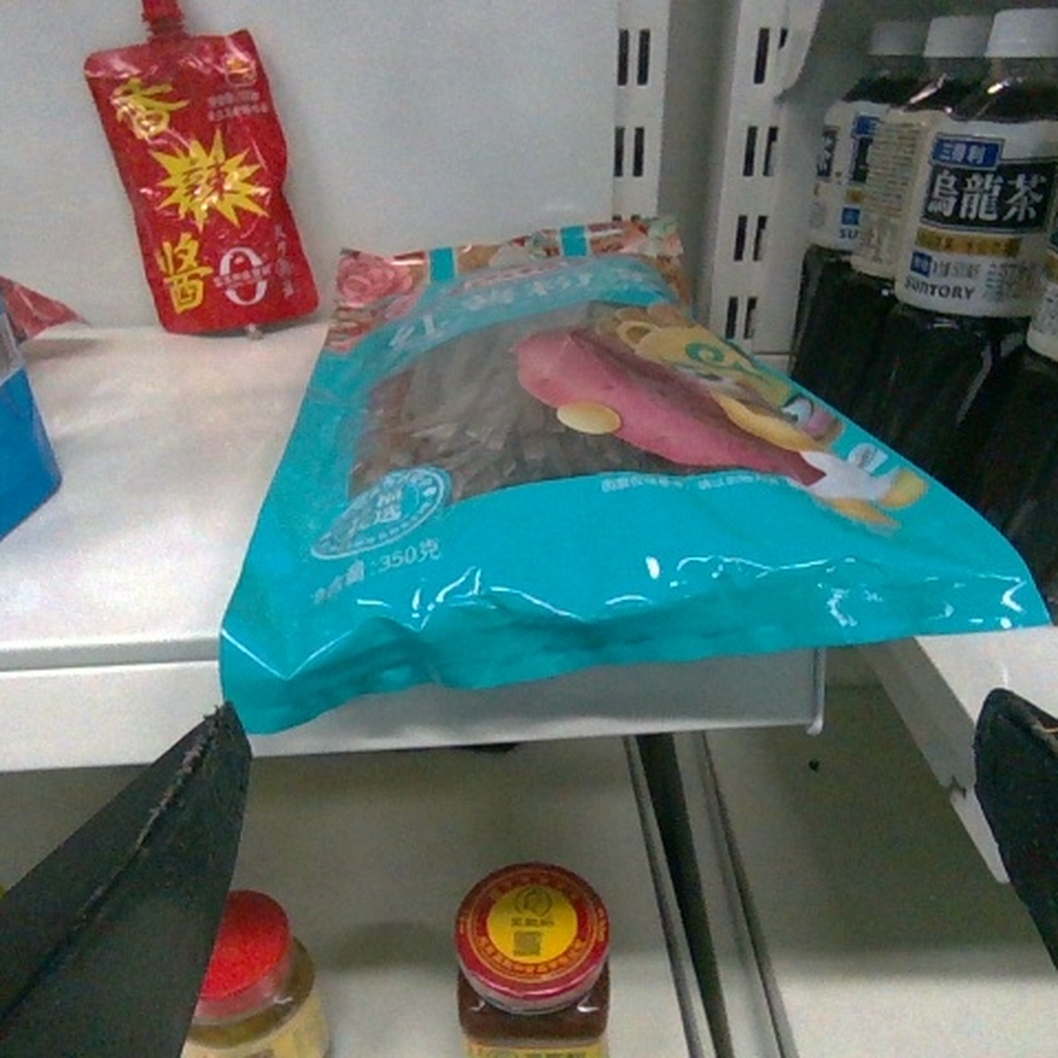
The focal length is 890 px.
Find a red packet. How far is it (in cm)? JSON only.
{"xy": [190, 122], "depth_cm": 46.7}
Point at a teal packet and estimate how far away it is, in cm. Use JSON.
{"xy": [538, 479], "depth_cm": 24.9}
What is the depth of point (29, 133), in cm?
47.6
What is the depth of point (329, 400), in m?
0.37
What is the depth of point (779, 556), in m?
0.21
